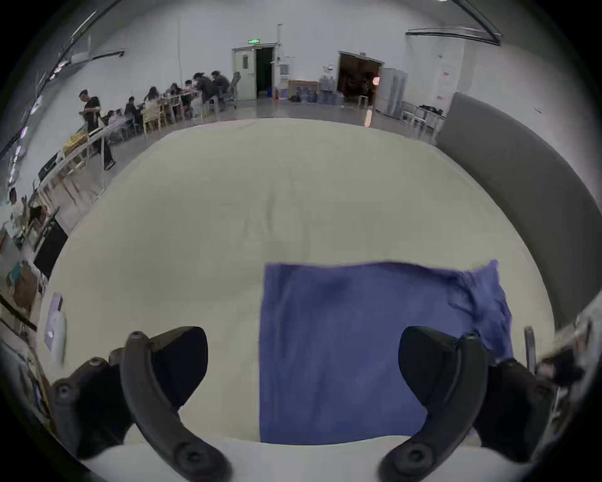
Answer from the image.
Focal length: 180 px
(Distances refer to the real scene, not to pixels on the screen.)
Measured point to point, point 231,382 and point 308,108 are 5009 mm apart.
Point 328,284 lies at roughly 267 mm from the camera.
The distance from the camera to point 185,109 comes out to 3229 mm.
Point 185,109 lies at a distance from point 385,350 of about 5747 mm.
